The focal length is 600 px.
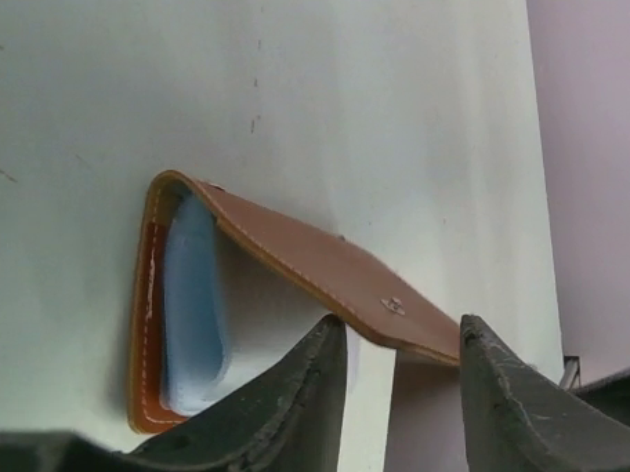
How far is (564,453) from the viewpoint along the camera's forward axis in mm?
63

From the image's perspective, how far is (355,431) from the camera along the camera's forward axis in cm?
26.0

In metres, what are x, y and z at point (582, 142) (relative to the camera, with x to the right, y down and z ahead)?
(0.310, -0.109, 0.655)

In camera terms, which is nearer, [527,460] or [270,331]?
[527,460]

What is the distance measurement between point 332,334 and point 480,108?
1.159 ft

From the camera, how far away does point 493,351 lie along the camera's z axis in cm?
11.1

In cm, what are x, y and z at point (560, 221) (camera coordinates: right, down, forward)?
(29.7, -1.8, 68.5)

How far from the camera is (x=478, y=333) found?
12.4 centimetres

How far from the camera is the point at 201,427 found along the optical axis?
0.272ft

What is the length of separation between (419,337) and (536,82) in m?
0.599

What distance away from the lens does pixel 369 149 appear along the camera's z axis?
28.7cm

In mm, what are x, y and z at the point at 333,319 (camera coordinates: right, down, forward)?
(5, 20, 141)

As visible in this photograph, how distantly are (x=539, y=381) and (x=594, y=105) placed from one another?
0.638 meters

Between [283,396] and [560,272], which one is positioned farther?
[560,272]

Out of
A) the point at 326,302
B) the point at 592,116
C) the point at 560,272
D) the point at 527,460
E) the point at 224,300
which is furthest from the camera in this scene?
the point at 560,272

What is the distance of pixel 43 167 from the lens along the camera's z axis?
0.152m

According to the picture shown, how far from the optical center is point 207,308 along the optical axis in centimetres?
16.7

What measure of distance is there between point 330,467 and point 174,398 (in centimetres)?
6.9

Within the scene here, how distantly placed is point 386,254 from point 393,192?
0.114 feet

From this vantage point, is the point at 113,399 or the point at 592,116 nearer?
the point at 113,399

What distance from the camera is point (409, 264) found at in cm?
31.5

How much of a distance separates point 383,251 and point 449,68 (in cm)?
16.2

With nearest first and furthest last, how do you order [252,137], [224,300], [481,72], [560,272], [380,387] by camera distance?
[224,300] < [252,137] < [380,387] < [481,72] < [560,272]
